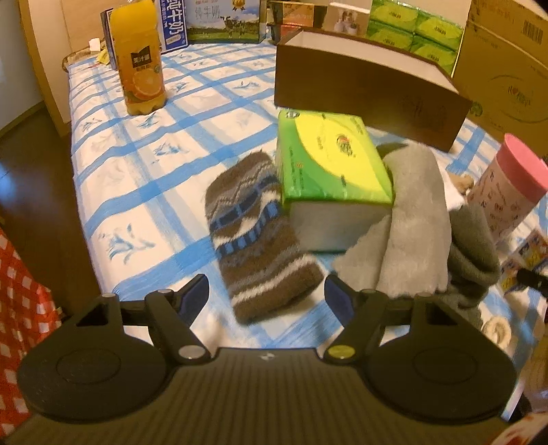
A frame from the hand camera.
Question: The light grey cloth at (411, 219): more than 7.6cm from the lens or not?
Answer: Yes

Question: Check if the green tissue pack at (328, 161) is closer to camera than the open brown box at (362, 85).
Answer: Yes

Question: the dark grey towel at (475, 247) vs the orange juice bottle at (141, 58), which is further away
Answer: I'd go with the orange juice bottle.

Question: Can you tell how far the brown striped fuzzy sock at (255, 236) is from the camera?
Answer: 20.5cm or so.

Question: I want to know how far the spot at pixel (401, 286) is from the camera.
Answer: Maybe 14.4cm.

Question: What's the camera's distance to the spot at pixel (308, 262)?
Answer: Roughly 17.5cm.

